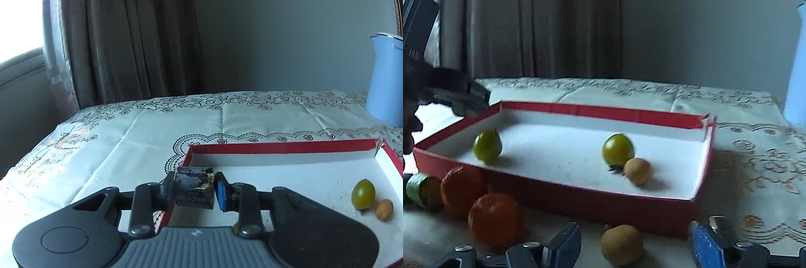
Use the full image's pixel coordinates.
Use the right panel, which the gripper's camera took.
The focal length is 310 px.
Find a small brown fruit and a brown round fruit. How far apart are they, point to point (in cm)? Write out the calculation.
Small brown fruit: at (638, 171), depth: about 28.6 cm
Brown round fruit: at (622, 245), depth: about 19.1 cm
Difference in the image plane: about 4.4 cm
Depth difference = 28.6 - 19.1 = 9.5 cm
Straight-line distance = sqrt(difference in the image plane^2 + depth difference^2) = sqrt(4.4^2 + 9.5^2) = 10.5 cm
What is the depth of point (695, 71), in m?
1.247
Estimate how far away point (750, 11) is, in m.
1.038
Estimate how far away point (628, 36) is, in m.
1.360
